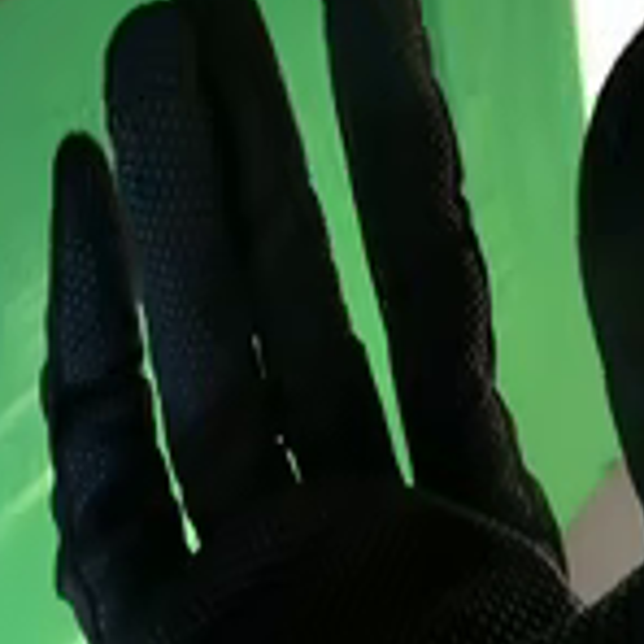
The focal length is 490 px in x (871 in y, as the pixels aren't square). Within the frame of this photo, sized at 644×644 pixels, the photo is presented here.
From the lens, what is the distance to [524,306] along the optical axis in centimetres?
112.5

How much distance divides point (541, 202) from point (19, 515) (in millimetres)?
1077

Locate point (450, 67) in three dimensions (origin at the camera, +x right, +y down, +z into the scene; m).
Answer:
(0.262, -0.292, 0.977)

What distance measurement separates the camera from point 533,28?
3.366 feet

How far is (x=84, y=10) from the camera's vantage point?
0.736m

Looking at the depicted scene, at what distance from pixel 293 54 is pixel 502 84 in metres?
0.466

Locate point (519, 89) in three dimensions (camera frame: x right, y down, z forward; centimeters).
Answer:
(43.7, -28.9, 104.6)

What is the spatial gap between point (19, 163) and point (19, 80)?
0.065m

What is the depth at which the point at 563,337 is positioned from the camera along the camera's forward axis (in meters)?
1.179

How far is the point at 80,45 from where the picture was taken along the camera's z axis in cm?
73.7

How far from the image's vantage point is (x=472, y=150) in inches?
40.24

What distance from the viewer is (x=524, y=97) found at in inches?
41.61

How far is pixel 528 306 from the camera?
1.129 metres

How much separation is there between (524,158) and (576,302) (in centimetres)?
27.1

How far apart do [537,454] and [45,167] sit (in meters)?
1.066

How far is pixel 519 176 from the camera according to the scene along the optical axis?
3.561ft

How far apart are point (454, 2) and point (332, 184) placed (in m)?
0.323

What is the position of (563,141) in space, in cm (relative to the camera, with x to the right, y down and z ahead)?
(57.6, -24.2, 112.3)
